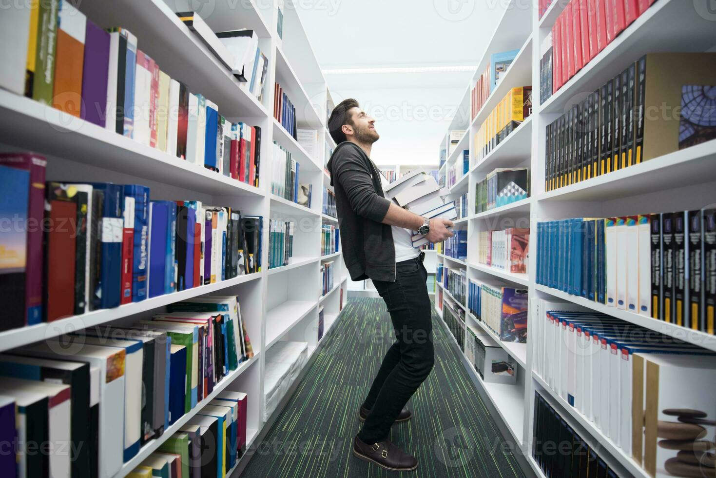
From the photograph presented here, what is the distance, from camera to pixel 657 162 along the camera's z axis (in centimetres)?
64

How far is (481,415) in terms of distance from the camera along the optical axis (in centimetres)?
156

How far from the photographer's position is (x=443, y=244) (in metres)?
3.46

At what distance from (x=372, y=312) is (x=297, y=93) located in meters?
2.65

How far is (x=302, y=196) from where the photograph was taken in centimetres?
214

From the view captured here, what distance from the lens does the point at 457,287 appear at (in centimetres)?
250

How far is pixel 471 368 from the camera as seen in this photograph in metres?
1.98

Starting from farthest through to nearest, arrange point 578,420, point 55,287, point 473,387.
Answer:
point 473,387 → point 578,420 → point 55,287

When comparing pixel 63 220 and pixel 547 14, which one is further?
pixel 547 14

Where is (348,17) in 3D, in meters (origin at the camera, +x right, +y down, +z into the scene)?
(-0.10, -2.45, 3.20)

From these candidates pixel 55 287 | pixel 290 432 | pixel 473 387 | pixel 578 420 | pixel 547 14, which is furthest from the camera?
pixel 473 387

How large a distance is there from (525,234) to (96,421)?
5.54 ft

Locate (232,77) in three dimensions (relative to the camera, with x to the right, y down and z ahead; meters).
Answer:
(-0.45, -0.58, 1.03)

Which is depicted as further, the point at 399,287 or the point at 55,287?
the point at 399,287

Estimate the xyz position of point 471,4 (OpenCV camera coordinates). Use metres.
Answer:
(1.17, -2.43, 2.98)

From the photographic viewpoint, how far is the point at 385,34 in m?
3.43

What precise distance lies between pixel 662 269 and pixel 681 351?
232 millimetres

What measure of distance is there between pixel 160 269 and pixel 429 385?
172 cm

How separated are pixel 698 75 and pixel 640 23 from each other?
188 millimetres

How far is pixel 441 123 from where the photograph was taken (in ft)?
15.3

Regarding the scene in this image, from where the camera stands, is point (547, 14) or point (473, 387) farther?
point (473, 387)

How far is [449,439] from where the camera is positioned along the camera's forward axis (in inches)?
53.6

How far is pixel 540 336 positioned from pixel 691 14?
989 millimetres
